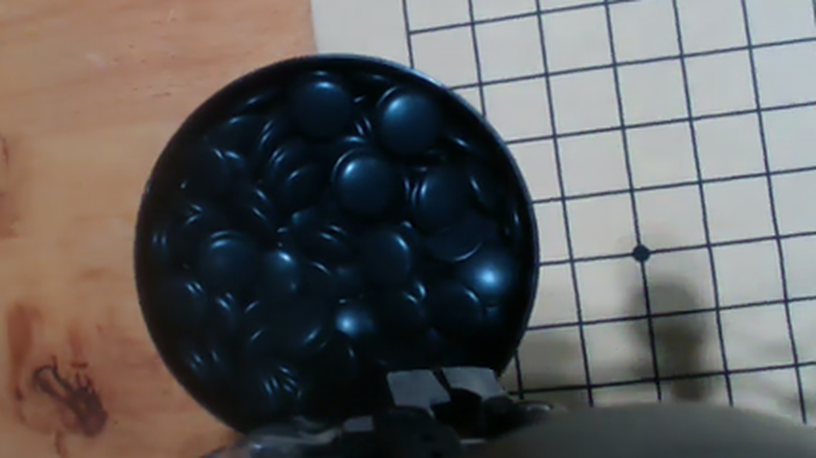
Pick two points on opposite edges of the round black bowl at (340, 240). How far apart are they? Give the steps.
Physical size ≈ 12.7 cm
Opposite edges: (140, 295), (521, 175)
Size in the image = √((521 − 140)² + (295 − 175)²) = 399 px
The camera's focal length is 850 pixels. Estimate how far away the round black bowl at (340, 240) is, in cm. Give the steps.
Depth = focal length × physical size ÷ size in the image = 850 × 12.7 ÷ 399 = 27.1 cm
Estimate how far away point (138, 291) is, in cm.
27.7
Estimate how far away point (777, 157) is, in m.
0.30
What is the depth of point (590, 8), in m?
0.31
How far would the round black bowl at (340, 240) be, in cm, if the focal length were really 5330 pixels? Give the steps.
Depth = focal length × physical size ÷ size in the image = 5330 × 12.7 ÷ 399 = 169.7 cm
